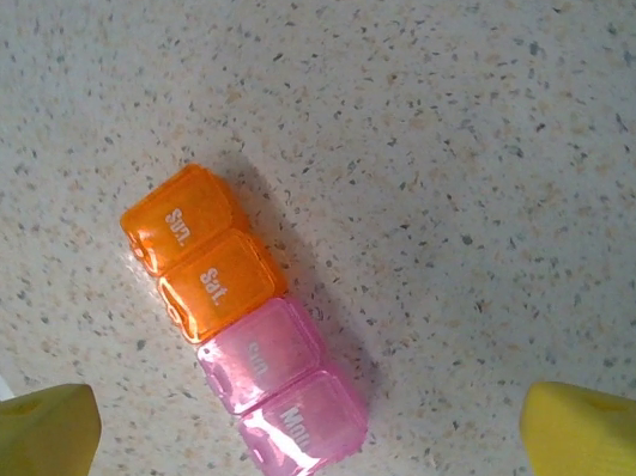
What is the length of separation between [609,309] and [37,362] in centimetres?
22.9

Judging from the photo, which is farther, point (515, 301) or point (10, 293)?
point (10, 293)

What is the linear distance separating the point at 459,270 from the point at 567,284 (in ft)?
0.120

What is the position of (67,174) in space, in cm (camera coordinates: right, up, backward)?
(-11.2, 2.9, -20.4)

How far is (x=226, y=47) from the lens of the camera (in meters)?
0.194

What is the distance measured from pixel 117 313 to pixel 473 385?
0.145 m

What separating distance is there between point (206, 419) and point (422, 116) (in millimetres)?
146

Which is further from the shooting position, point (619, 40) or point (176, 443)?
point (176, 443)

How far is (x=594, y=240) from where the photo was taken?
16.6 centimetres

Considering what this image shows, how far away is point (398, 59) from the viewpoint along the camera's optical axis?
0.181 meters

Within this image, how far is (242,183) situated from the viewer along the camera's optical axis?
19.0 centimetres

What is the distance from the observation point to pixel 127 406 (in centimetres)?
19.3

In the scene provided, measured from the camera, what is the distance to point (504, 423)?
16.8 centimetres

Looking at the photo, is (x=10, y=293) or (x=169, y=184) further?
(x=10, y=293)

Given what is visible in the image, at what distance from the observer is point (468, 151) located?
0.175 metres

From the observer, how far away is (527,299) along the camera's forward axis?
169 millimetres

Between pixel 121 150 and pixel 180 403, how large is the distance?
0.362ft

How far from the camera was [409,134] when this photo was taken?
17.9 centimetres

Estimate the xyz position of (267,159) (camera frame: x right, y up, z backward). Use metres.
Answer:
(-0.020, 0.032, -0.188)

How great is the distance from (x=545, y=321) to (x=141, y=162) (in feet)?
0.559

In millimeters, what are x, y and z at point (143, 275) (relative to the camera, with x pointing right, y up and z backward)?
(-74, -16, -195)
